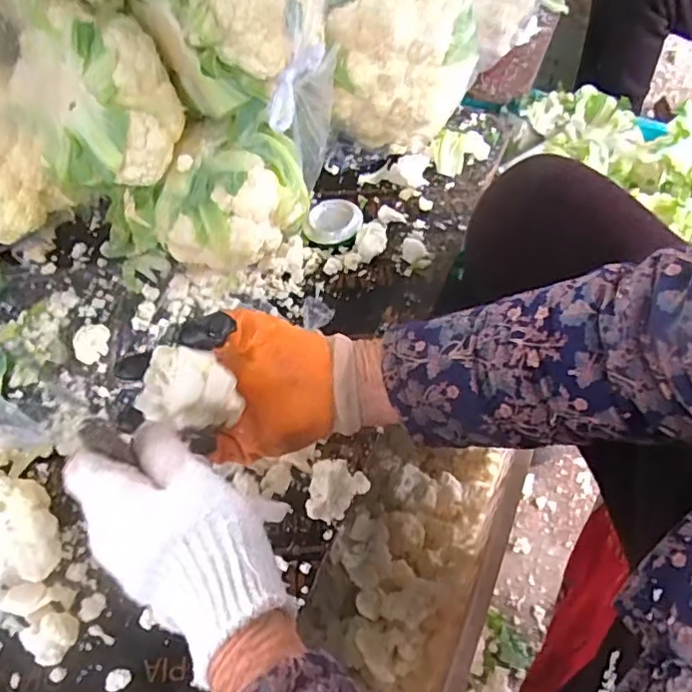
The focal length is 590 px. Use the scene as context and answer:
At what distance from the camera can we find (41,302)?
0.579m

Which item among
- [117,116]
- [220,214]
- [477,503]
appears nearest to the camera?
[117,116]

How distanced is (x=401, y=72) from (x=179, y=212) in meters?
0.256

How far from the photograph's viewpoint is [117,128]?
0.457m

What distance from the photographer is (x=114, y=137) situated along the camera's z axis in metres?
0.456

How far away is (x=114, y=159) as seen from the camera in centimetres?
45.9

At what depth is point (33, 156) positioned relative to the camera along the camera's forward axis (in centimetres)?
51.3

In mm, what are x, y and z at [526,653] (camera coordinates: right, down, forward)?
(223, 378, 720)

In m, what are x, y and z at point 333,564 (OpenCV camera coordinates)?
(-0.013, 0.232, 0.624)

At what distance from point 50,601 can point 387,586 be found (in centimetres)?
30.1

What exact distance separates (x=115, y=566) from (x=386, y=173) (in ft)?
1.648

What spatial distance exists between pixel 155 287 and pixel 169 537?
13.45 inches

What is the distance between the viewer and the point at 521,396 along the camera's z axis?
35.9 cm

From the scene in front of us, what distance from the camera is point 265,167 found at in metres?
0.500

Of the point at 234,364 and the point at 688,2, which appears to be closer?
the point at 234,364

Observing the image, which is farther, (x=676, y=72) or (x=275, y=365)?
(x=676, y=72)

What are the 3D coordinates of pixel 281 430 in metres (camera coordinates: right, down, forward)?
(-0.045, 0.059, 0.415)

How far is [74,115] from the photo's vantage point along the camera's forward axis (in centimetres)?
44.9

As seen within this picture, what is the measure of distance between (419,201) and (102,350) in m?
0.364

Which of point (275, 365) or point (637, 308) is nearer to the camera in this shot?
point (637, 308)

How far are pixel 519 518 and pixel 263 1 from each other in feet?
2.275

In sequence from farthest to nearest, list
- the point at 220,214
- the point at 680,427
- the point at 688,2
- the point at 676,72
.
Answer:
1. the point at 676,72
2. the point at 688,2
3. the point at 220,214
4. the point at 680,427

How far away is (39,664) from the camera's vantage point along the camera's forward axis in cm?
41.2
